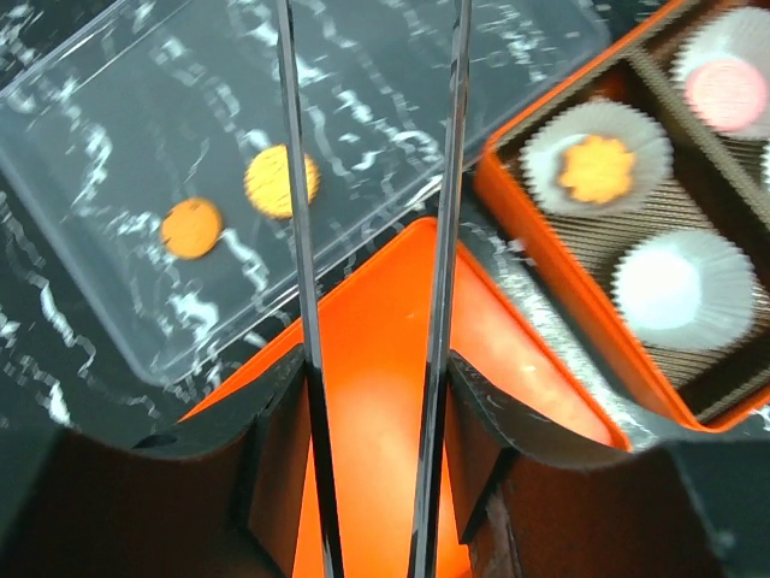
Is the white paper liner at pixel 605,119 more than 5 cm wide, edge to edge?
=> Yes.
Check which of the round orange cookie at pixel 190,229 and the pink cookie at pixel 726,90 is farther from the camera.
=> The round orange cookie.
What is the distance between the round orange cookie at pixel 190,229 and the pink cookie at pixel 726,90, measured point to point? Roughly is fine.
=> 35 cm.
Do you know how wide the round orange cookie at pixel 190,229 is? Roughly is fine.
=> 4 cm.
